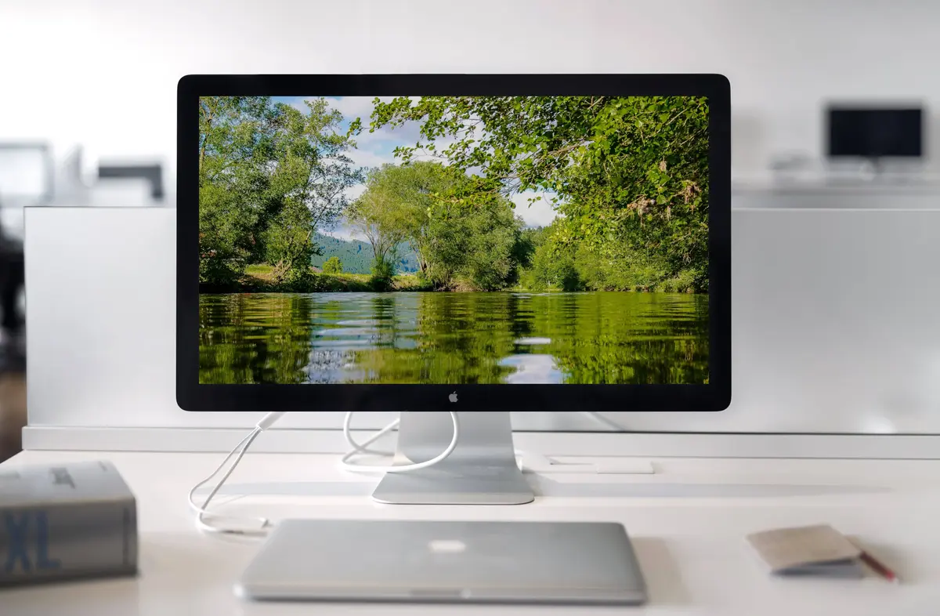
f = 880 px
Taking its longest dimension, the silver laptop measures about 347 mm.
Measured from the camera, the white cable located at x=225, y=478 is 1020 mm away.
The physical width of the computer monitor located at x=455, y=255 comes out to 634 mm.
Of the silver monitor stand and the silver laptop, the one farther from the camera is the silver monitor stand.
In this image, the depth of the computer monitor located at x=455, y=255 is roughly 1022 mm.
